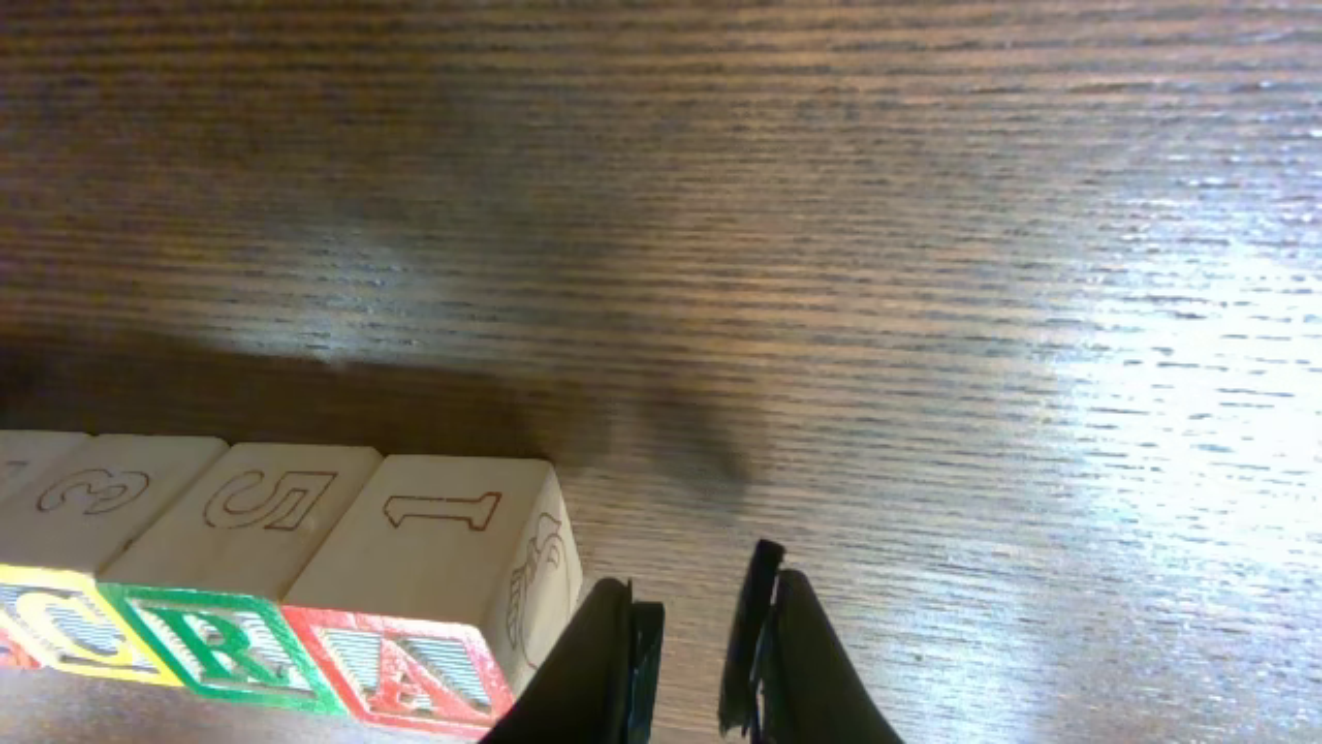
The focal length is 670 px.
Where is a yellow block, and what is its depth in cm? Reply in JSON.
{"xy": [56, 616], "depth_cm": 10.3}
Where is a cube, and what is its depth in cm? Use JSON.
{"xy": [75, 517], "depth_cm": 10.4}
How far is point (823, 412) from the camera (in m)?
0.09
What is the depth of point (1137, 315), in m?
0.08
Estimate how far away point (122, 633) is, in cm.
10.2
